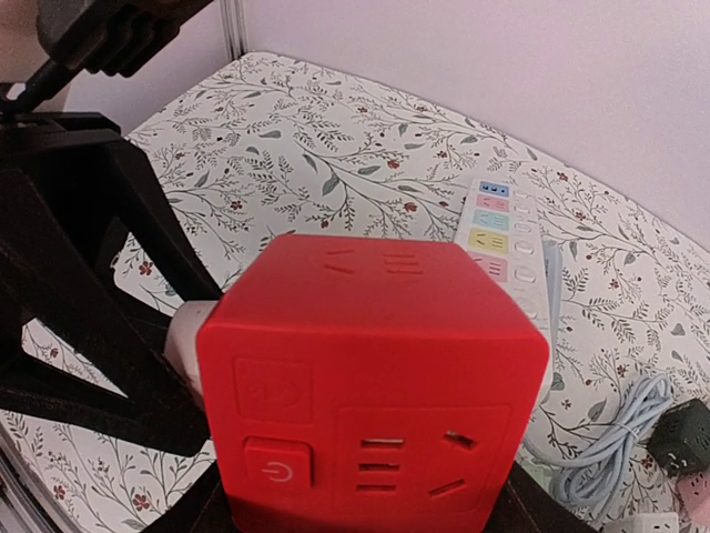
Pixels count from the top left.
> How far is the spot at pixel (130, 203) from me, looking through this camera?
[A] 3.5 centimeters
[B] 5.8 centimeters
[C] 9.6 centimeters
[D] 16.0 centimeters
C
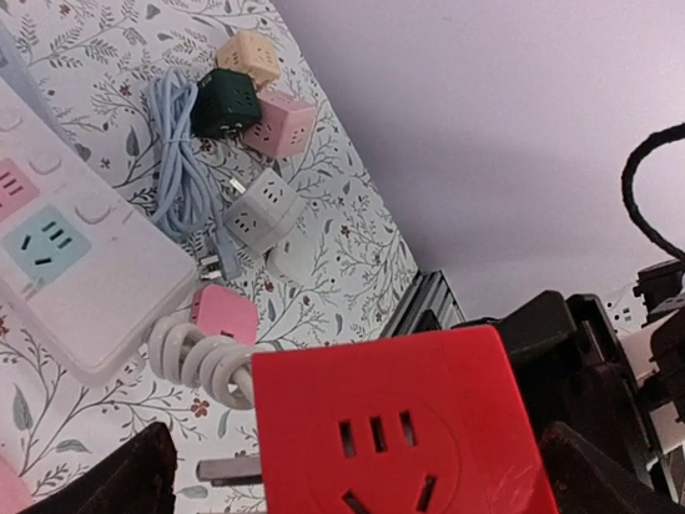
> How far is the spot at pixel (252, 126) from me, looking through this camera?
[A] 24.4 centimeters
[B] 13.4 centimeters
[C] 44.2 centimeters
[D] 7.4 centimeters
C
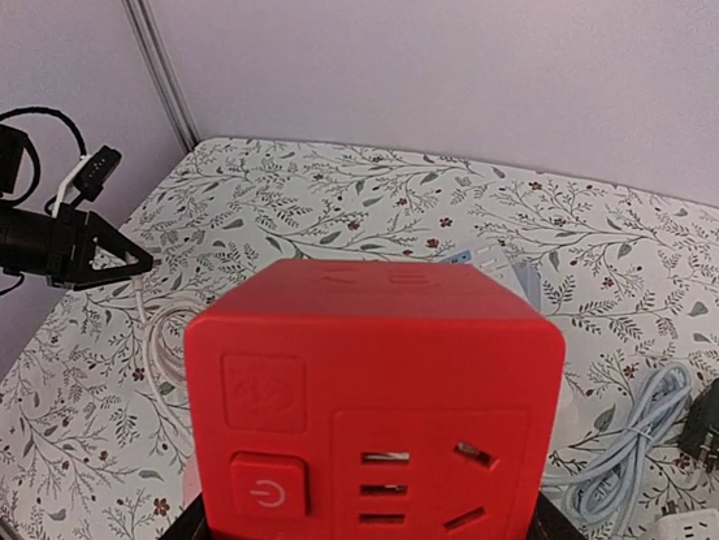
> How far is the spot at pixel (639, 449) from me, looking through this camera?
[A] 43.7 centimeters
[B] 29.6 centimeters
B
